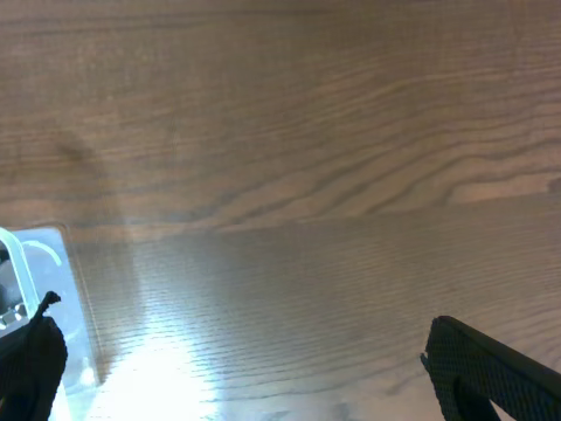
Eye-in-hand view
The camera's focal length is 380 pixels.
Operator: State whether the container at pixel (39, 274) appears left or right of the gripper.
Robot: Left
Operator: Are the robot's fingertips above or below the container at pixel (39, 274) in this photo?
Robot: Below
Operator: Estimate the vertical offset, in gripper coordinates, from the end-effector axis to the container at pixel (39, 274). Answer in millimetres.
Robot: Down by 129 millimeters
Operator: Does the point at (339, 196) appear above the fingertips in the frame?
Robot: Yes
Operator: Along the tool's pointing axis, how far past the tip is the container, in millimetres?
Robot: 220 millimeters
